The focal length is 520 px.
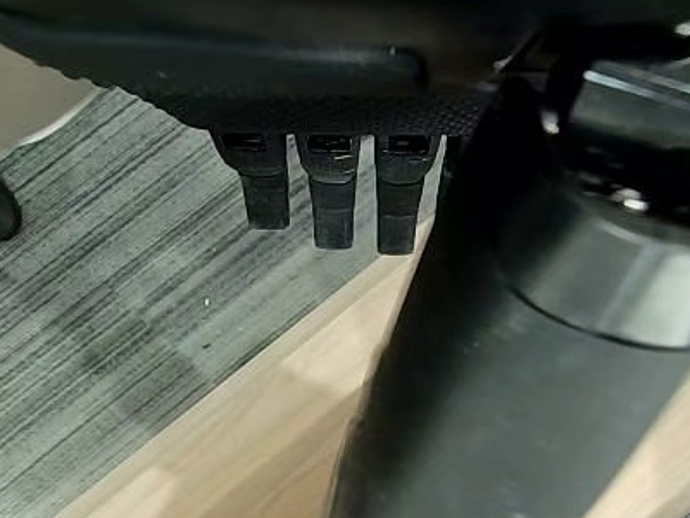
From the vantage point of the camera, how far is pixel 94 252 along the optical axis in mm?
620

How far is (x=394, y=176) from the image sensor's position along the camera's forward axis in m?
0.15

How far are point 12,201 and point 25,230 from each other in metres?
0.04

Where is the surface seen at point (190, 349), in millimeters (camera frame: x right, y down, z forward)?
(-194, 113, 687)

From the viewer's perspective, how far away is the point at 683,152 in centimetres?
5.3

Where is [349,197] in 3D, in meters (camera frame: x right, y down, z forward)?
(0.002, -0.022, 0.183)

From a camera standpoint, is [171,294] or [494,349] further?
[171,294]

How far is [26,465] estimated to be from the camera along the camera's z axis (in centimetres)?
68.8

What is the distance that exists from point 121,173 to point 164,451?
0.33 meters

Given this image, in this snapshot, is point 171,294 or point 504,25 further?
point 171,294

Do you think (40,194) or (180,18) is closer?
(180,18)

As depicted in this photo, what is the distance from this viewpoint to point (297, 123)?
0.11 meters

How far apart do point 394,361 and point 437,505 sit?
0.02 meters

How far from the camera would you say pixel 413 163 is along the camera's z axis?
14.1 centimetres

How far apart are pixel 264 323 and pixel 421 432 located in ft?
2.11

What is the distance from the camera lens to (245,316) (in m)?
0.69

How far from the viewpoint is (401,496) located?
0.251 ft
